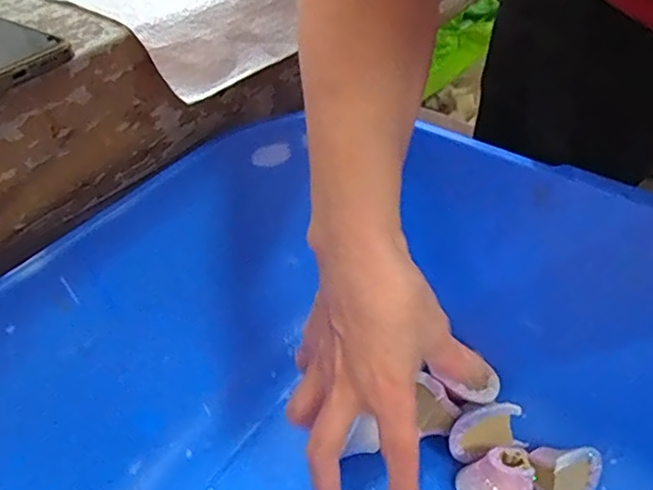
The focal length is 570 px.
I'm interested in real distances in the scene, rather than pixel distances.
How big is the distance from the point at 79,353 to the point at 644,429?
384 millimetres

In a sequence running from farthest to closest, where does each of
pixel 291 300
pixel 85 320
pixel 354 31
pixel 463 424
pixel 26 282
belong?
pixel 291 300
pixel 463 424
pixel 85 320
pixel 26 282
pixel 354 31

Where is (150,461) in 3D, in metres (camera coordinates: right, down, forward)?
(-0.124, 0.152, 0.387)

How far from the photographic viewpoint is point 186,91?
37.9 centimetres

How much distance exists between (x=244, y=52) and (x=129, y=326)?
209 mm

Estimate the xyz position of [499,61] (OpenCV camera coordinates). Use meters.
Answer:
(0.148, -0.159, 0.516)

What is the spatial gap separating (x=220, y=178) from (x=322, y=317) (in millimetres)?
157

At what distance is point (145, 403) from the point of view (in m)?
0.388

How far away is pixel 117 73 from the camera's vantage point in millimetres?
367

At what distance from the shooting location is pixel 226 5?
16.10 inches

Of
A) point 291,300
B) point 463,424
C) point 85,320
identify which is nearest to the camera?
point 85,320

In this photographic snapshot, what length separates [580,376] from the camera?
1.393ft

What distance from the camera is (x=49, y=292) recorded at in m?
0.332

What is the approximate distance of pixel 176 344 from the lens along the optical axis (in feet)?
1.335

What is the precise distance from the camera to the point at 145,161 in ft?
1.343

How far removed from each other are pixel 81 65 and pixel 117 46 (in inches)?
1.16

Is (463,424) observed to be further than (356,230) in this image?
Yes

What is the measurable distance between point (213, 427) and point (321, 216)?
208mm

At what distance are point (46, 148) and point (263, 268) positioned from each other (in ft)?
0.609

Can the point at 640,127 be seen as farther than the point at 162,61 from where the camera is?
Yes

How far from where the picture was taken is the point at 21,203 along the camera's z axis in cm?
34.0

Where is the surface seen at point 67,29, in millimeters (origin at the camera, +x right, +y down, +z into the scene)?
(-173, -143, 374)

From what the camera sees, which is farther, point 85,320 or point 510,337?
point 510,337
